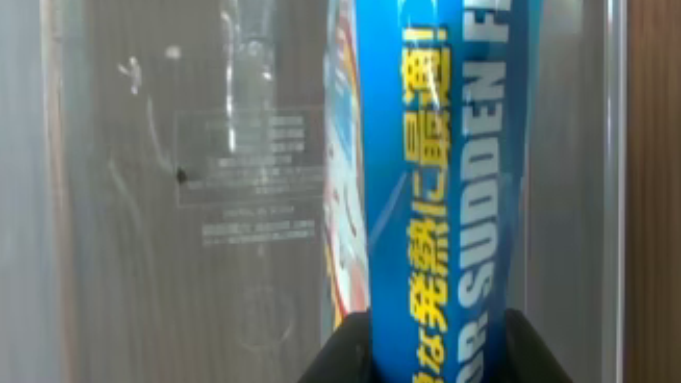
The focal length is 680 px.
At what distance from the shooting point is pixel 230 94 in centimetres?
21.2

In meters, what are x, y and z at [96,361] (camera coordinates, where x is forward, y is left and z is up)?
(0.217, 0.070, -0.049)

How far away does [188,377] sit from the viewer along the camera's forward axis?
0.223m

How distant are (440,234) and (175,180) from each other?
0.156 meters

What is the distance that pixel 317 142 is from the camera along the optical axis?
0.220 metres

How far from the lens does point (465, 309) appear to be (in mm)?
71

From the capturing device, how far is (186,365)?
222mm

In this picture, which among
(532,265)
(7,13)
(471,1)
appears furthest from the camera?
(532,265)

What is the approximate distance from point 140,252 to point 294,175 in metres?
0.050

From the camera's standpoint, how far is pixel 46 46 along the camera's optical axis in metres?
0.199

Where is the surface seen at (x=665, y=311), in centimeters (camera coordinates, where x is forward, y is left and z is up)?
(26.1, -13.0, -4.8)

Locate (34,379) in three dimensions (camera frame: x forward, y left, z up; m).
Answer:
(0.214, 0.086, -0.053)

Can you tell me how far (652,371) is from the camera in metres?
0.265

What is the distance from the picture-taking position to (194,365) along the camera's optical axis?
0.223 metres

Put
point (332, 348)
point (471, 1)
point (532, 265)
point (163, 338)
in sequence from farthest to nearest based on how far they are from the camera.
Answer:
point (532, 265), point (163, 338), point (332, 348), point (471, 1)

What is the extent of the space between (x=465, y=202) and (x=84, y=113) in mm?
163

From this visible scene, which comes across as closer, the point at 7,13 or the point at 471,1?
the point at 471,1

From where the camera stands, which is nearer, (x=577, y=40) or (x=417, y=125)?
(x=417, y=125)

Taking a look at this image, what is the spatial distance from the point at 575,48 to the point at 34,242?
0.186 meters

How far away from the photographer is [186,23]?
0.205m

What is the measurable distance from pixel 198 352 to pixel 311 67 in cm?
9.5

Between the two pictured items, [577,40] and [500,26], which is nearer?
[500,26]

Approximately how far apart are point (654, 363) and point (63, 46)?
0.789 feet
